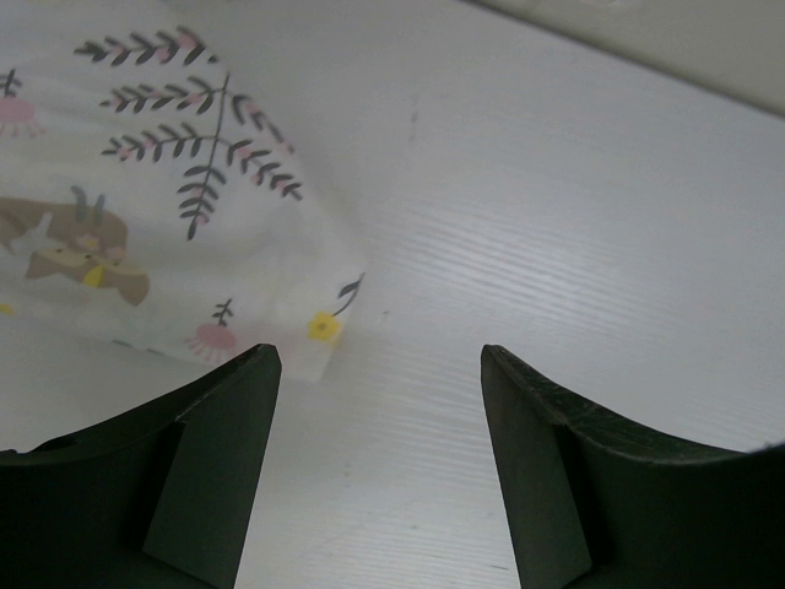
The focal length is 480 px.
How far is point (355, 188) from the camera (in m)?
0.226
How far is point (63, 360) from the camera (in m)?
0.214
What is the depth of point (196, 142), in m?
0.198
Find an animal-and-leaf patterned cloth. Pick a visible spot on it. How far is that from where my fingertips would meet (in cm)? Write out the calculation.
Where the fingertips would meet: at (377, 353), depth ≈ 14.9 cm
Animal-and-leaf patterned cloth: at (167, 227), depth ≈ 19.7 cm
Forward = object depth − fingertip depth = 19.7 − 14.9 = 4.8 cm
Right of the fingertips ≈ -8.8 cm
Down from the fingertips ≈ -4.7 cm
Total distance = √(forward² + right² + down²) = √(4.8² + (-8.8)² + (-4.7)²) = 11.1 cm
